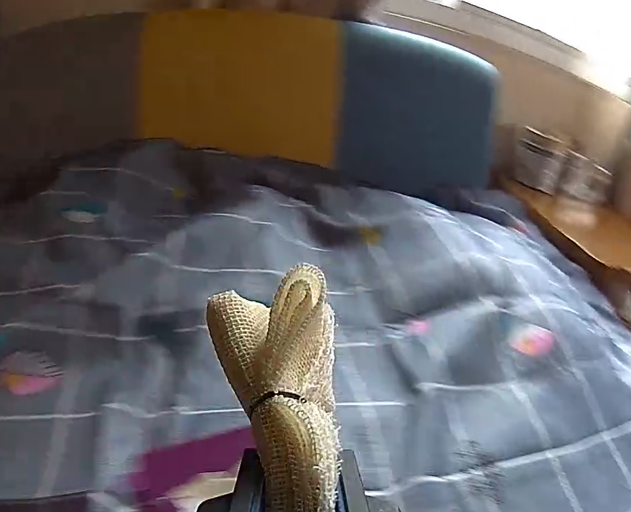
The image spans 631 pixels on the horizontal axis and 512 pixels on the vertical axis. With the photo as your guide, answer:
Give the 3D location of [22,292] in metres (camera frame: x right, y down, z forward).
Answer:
(-0.362, 0.030, 0.469)

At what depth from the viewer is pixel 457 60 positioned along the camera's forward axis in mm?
914

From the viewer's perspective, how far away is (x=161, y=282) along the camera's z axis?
51.0cm

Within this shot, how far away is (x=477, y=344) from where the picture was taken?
518mm

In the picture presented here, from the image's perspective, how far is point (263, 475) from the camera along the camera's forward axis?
0.303ft

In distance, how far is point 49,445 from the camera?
32.0 cm

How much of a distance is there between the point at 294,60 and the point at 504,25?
2.557 feet

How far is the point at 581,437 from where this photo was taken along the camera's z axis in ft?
1.416

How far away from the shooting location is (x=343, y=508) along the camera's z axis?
0.082 meters

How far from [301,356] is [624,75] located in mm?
1840

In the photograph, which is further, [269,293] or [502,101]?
[502,101]

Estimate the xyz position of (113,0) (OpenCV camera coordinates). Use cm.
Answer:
(-46.2, -64.0, 87.0)

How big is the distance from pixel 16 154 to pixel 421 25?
1.036m

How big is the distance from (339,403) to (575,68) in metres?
1.460

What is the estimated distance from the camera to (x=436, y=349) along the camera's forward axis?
496 mm

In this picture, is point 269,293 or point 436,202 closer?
point 269,293

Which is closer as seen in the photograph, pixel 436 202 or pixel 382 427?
pixel 382 427
